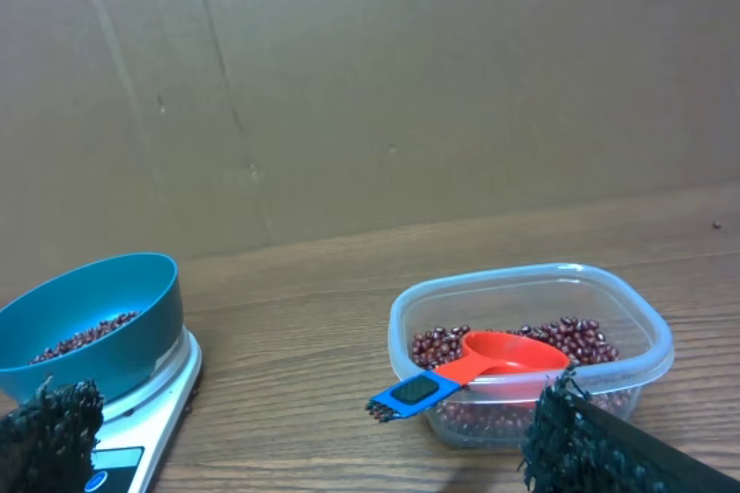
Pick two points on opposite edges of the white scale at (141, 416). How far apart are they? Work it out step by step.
Real size ~ 5.1 cm
Opposite edges: (116, 400), (174, 427)
Size in the image = sqrt((174 - 116)**2 + (427 - 400)**2) = 64 px
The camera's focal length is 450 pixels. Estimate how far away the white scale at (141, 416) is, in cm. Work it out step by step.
Distance from the camera = focal length * real size / size in the image = 450 * 5.1 / 64 = 35.9 cm
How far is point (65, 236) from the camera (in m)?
0.700
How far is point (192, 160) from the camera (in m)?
0.621
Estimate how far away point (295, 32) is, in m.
0.534
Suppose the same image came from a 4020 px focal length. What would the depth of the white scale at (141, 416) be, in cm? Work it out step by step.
Distance from the camera = focal length * real size / size in the image = 4020 * 5.1 / 64 = 320.3 cm
